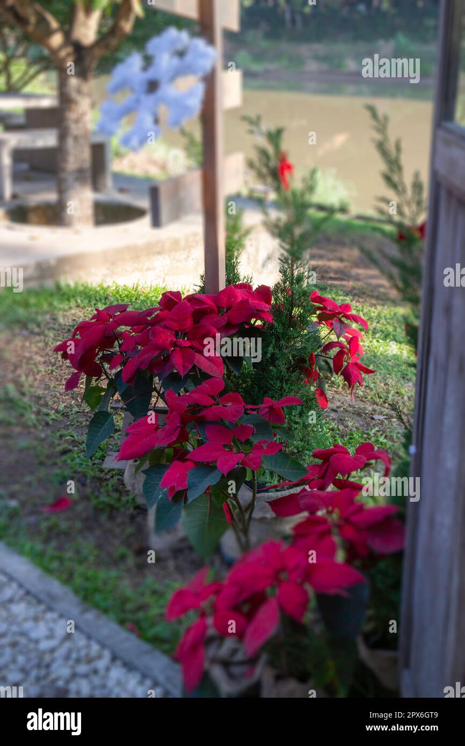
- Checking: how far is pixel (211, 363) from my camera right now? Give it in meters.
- ~3.222 m
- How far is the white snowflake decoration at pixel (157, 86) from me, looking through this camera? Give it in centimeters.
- ~312.7 cm
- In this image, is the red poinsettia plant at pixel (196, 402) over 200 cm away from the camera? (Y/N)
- Y
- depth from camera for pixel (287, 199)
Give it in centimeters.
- ~311.3 cm
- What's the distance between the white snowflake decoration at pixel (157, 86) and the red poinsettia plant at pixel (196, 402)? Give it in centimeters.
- ~91.3 cm
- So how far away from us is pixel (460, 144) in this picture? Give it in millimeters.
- ~2471 mm
